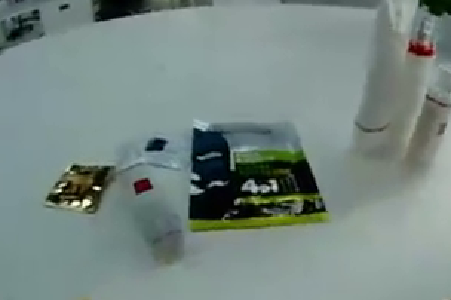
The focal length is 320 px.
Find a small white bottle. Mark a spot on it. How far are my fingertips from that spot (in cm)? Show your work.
Where the fingertips would meet: pixel (256, 293), depth ≈ 12.4 cm
Small white bottle: pixel (157, 219), depth ≈ 21.8 cm
Ahead = object depth − fingertip depth = 21.8 − 12.4 = 9.4 cm
Right of the fingertips ≈ -7.4 cm
Down from the fingertips ≈ -1.7 cm
Straight-line distance = √(ahead² + right² + down²) = √(9.4² + (-7.4)² + (-1.7)²) = 12.1 cm
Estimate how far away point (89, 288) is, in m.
0.192
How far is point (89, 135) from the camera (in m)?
0.337
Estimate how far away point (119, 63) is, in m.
0.527
